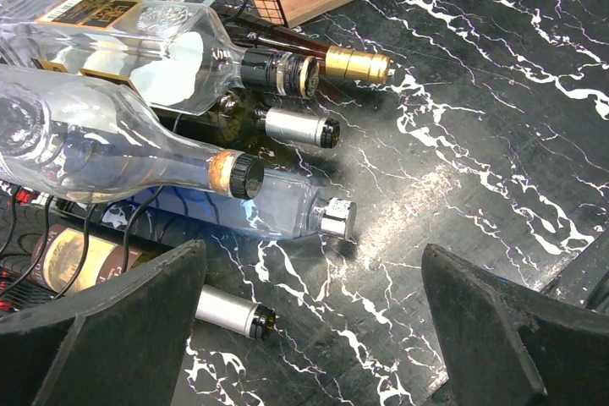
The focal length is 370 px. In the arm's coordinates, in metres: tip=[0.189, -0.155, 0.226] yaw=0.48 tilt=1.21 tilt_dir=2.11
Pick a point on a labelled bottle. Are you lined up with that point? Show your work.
Labelled bottle: at (254, 33)
Spot straight below the gripper: (349, 297)
Gap right in the image ≈ -0.089 m
Gap up in the image ≈ 0.268 m
Image right, in the arm's axes = (cos(yaw), sin(yaw)) = (cos(0.48), sin(0.48)) = (0.887, 0.462)
Image up, in the arm's axes = (-sin(yaw), cos(yaw)) = (-0.462, 0.887)
Move = gap right × image right + gap up × image up = -0.089 × (0.887, 0.462) + 0.268 × (-0.462, 0.887) = (-0.203, 0.197) m
Goal = tip + move = (0.189, -0.155) + (-0.203, 0.197) = (-0.014, 0.042) m
Length of the move = √((-0.203)² + 0.197²) = 0.283 m
Lined up (within 0.02 m)? 0.283 ≥ 0.02, so no
